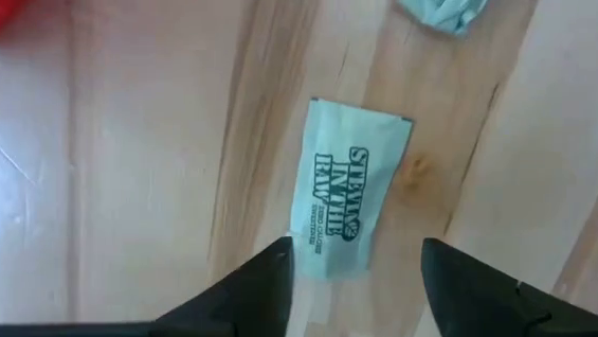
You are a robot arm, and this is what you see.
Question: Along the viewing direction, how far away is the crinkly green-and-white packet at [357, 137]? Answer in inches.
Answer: Somewhere near 4.5 inches.

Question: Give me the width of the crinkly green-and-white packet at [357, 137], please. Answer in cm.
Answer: Probably around 3.1 centimetres.

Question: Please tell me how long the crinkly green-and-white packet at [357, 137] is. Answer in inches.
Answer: Approximately 2.5 inches.

